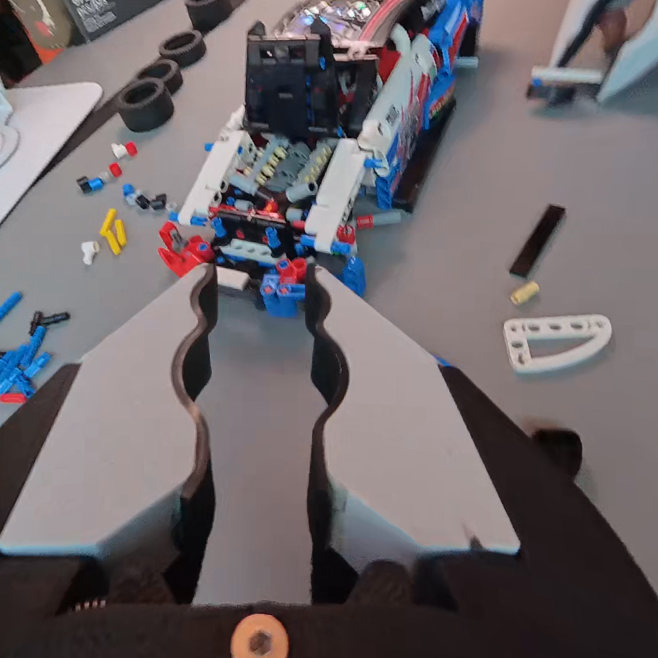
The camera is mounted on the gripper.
- Q: distance between the part-built Lego car near x=336, y=127 and the black strip near x=538, y=238?
- 11.2 cm
- Q: distance between the surface at x=341, y=105 and the surface at x=88, y=398?
- 22.3 cm
- Q: distance between the surface at x=337, y=512 and the surface at x=526, y=486?
- 2.8 cm
